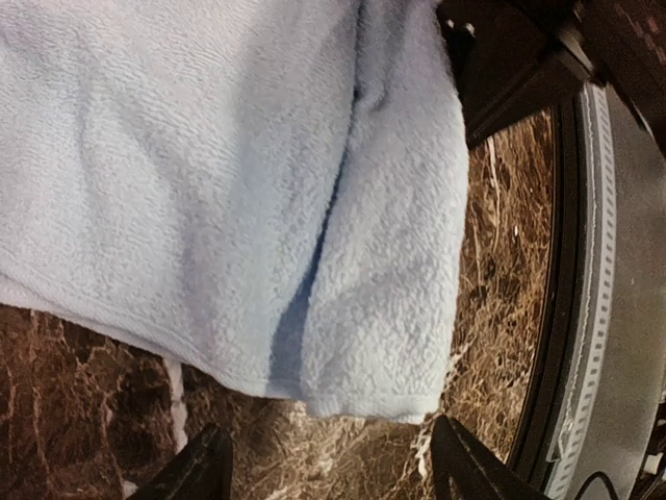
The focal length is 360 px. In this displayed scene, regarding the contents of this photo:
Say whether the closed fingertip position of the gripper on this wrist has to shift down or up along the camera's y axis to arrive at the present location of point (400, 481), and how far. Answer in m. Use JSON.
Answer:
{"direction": "down", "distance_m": 0.061}

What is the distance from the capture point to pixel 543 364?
20.1 cm

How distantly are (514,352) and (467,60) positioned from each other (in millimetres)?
162

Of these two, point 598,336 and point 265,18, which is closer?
point 265,18

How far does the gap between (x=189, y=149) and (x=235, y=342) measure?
0.198 ft

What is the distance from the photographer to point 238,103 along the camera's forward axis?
0.111 meters

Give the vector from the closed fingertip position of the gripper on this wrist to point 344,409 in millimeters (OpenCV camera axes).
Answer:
(4, -8, 4)

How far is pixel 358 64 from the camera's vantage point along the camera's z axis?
123 millimetres

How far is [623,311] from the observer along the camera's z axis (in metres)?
0.264

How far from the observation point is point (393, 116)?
4.62 inches

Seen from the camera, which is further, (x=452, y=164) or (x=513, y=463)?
(x=513, y=463)

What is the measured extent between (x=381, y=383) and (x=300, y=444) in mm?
57

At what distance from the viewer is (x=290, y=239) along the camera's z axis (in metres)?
0.113

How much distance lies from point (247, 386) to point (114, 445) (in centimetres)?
5.9

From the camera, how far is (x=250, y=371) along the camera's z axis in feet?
0.343

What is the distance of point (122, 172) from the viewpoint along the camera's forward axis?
9.6cm

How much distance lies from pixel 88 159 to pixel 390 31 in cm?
11.7

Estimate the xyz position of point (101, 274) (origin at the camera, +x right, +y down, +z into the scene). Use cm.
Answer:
(-6.7, 0.7, 9.4)

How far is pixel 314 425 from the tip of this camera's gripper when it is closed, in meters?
0.044

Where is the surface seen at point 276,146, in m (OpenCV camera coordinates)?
(-0.016, -0.035, 0.114)

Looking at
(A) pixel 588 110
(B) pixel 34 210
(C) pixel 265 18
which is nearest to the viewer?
(B) pixel 34 210

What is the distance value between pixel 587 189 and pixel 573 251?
0.202ft

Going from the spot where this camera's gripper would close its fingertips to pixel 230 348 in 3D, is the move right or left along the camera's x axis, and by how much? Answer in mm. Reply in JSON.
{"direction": "left", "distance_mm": 30}

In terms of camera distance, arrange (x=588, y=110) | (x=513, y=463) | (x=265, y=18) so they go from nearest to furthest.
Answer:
(x=265, y=18) → (x=513, y=463) → (x=588, y=110)

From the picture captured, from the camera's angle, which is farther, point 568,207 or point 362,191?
point 568,207

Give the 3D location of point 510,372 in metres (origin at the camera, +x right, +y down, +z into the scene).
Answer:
(0.111, 0.072, 0.185)

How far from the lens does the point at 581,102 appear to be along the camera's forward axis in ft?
0.810
